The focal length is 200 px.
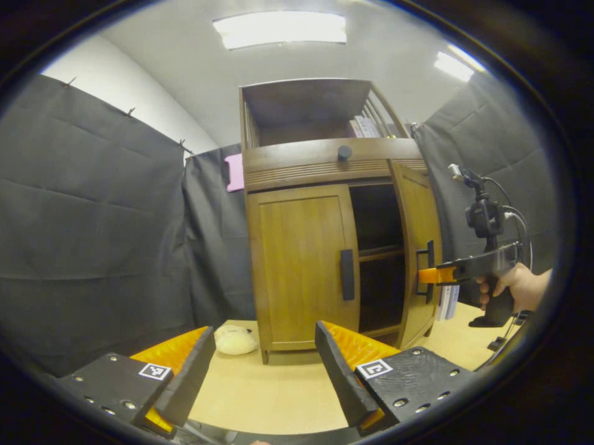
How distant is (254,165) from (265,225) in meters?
0.24

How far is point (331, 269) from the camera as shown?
1.837 ft

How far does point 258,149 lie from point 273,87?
517 mm

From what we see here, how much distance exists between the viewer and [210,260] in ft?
4.44

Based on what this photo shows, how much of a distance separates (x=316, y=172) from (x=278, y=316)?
0.52m

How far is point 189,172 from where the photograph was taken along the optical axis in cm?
152.8

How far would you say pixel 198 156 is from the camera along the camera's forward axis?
1.64 m

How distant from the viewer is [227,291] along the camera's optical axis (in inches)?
51.40

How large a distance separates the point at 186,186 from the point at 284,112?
108.6cm

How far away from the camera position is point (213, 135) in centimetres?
281.9

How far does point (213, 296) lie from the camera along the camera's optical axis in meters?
1.28

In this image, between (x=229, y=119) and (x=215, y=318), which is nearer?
(x=215, y=318)

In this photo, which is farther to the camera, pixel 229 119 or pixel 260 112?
pixel 229 119

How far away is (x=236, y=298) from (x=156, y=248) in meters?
0.71

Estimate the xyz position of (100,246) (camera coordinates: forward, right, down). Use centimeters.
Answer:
(65.8, -103.3, 15.1)

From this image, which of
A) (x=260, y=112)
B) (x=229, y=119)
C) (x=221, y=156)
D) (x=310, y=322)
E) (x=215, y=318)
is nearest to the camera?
(x=310, y=322)

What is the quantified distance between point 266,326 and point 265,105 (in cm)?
117.8

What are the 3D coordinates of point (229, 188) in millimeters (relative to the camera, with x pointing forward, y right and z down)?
(1541, -551, -327)

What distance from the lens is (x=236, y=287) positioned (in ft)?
4.34

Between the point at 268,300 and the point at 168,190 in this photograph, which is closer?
the point at 268,300

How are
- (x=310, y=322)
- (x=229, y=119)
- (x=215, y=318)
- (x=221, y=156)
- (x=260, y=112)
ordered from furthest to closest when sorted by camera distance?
(x=229, y=119) > (x=221, y=156) > (x=215, y=318) > (x=260, y=112) > (x=310, y=322)

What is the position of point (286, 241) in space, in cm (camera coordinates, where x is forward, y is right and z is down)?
(57.1, -2.9, 6.4)

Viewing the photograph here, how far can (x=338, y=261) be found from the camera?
563mm
